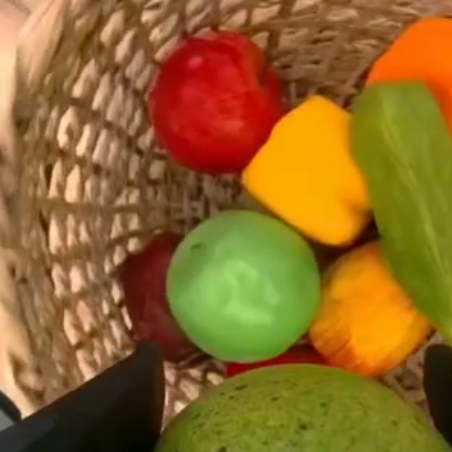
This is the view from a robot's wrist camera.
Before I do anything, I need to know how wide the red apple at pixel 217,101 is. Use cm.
7.1 cm
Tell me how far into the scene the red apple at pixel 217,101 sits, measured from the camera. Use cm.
26.9 cm
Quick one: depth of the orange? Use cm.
23.4 cm
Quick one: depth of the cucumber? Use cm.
21.6 cm
